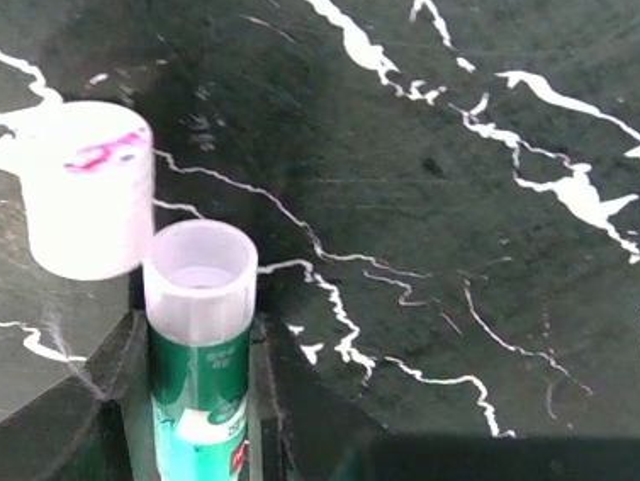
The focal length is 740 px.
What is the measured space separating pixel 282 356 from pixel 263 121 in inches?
1.51

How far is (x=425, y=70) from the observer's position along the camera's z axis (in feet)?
0.390

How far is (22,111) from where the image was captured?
4.49 inches

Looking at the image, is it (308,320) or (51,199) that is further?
(308,320)

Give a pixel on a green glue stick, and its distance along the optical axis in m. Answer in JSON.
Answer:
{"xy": [199, 373], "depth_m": 0.132}

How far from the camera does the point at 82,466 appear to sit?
7.4cm

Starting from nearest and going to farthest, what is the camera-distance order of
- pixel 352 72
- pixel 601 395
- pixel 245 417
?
1. pixel 352 72
2. pixel 245 417
3. pixel 601 395

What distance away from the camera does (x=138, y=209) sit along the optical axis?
0.109 meters

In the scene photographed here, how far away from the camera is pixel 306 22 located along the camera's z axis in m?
0.111

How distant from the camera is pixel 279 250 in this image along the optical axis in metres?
0.140

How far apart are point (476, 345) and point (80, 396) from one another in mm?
95

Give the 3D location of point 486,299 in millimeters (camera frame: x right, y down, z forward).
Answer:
(34, 12, 155)

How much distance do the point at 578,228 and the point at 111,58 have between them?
9.2 centimetres

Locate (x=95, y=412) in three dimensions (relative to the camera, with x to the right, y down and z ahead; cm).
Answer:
(-2.8, 2.2, 9.1)

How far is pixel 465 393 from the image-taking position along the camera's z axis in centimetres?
17.6

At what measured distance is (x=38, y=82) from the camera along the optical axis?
0.364 ft

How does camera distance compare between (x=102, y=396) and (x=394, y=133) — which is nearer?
(x=102, y=396)
